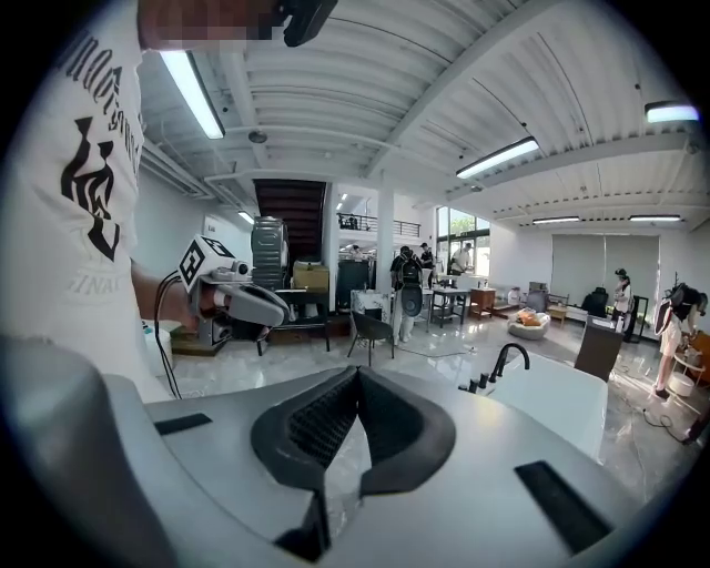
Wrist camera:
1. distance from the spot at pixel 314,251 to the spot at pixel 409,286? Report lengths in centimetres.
277.0 centimetres
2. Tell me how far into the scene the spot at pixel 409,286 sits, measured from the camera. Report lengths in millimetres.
2380 millimetres
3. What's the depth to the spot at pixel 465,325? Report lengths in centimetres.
339.6 centimetres
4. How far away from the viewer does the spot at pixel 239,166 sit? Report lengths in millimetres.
2043 millimetres
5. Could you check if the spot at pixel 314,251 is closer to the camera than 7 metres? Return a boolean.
True
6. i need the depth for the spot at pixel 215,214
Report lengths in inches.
125.5 inches
